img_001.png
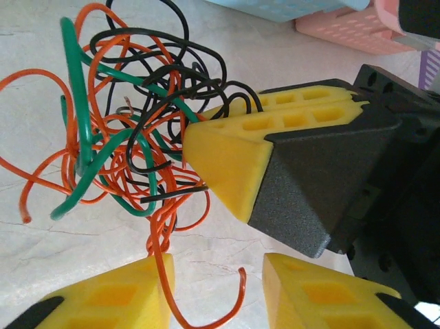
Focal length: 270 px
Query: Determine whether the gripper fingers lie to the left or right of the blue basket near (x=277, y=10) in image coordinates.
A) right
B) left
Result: B
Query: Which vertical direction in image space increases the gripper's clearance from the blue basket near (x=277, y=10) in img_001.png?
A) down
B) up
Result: A
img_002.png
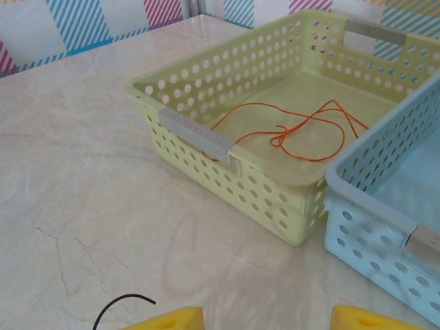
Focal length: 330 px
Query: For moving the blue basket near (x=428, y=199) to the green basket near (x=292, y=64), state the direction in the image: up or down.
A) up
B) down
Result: A
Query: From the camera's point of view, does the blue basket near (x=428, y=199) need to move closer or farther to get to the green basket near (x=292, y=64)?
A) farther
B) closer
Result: A
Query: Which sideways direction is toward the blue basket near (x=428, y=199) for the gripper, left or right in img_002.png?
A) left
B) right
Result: B
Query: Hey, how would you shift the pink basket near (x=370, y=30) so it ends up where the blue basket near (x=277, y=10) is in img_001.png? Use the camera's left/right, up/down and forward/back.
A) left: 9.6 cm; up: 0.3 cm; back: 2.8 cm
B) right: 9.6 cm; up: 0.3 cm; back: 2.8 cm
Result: A
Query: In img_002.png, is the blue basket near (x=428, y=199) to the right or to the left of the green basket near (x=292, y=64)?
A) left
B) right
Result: B
